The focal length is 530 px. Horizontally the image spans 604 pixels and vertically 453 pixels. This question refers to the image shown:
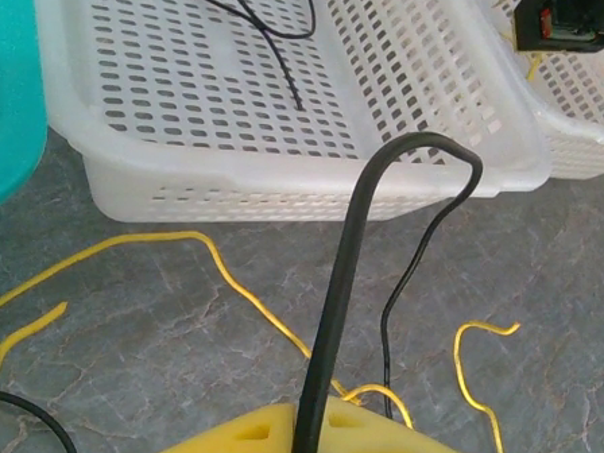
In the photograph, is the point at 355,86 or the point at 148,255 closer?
the point at 148,255

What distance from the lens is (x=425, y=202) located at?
312 mm

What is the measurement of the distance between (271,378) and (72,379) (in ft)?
0.31

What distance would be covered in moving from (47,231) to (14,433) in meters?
0.09

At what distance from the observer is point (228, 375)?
259 millimetres

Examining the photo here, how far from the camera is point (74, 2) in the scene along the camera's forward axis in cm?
32.1

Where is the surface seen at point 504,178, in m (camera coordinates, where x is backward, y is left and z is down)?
(-0.260, -0.100, -0.023)

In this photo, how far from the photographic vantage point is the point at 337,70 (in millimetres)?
409

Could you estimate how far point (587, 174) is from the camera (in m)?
0.49

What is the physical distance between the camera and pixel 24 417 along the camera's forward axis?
0.21 metres

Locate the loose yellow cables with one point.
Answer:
(116,240)

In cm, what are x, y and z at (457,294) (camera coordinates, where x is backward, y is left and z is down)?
(-36.1, -10.6, 4.6)

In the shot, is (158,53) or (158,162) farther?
(158,53)

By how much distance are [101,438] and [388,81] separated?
11.32 inches

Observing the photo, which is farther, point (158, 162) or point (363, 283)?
point (363, 283)

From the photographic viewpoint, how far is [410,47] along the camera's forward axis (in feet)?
1.20

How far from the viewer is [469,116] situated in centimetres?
32.7

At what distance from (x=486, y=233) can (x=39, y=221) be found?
1.017ft
